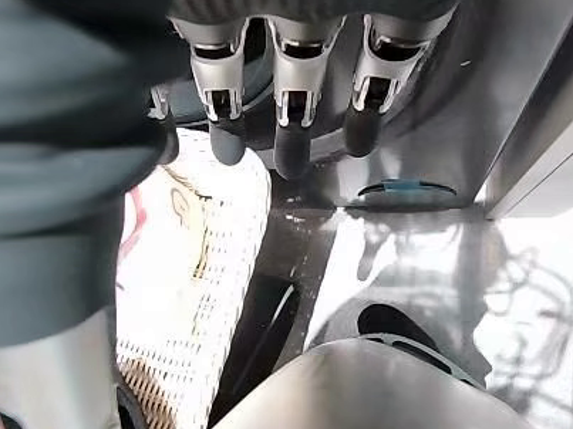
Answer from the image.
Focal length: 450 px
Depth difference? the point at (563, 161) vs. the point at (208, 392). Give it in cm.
10.6 cm.
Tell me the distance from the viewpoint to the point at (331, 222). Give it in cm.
67.5 cm.
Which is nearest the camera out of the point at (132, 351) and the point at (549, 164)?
The point at (132, 351).
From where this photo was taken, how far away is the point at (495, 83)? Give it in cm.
29.9 cm.
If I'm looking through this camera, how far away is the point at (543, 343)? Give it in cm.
58.6 cm.
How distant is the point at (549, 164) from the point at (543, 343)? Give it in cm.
31.1 cm.
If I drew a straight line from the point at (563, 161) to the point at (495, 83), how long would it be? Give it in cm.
12.0 cm.
